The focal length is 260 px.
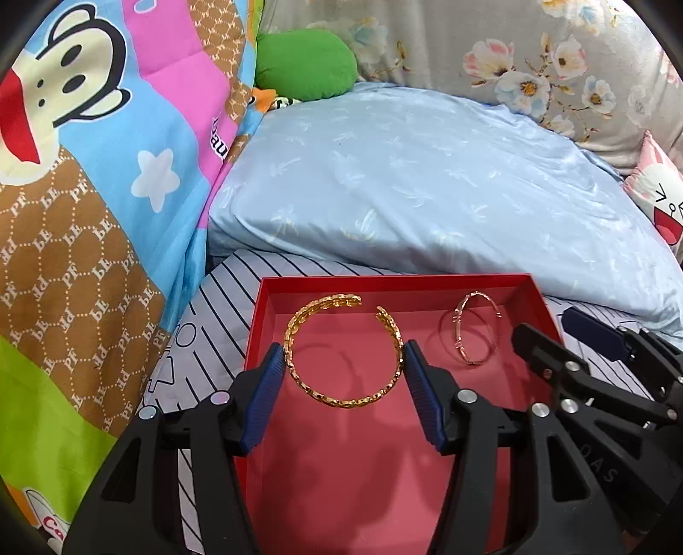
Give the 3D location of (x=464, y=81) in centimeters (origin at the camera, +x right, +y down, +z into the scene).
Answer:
(42.6, -67.8, 64.7)

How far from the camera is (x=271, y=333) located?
0.695 feet

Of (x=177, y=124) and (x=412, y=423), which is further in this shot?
(x=177, y=124)

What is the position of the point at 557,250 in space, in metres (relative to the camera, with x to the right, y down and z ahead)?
(0.272, -0.034, 0.249)

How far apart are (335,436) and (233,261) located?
0.21 meters

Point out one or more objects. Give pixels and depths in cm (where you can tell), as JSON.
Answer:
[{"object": "cartoon quilt", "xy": [85, 256]}, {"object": "blue pillow", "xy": [427, 192], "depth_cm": 30.0}]

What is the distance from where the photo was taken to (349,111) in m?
0.53

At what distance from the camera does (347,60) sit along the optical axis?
62.9 cm

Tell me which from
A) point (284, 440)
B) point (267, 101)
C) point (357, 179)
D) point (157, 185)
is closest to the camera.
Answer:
point (284, 440)

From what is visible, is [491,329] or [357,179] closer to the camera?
[491,329]

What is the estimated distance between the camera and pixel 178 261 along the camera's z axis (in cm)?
23.2

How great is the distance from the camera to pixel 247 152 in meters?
0.37

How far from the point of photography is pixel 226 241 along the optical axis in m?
0.28

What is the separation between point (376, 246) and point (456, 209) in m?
0.12

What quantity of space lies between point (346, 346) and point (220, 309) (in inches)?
4.95

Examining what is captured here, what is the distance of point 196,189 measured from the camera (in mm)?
256

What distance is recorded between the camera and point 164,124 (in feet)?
0.62

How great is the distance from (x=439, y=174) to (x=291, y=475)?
38.4 centimetres
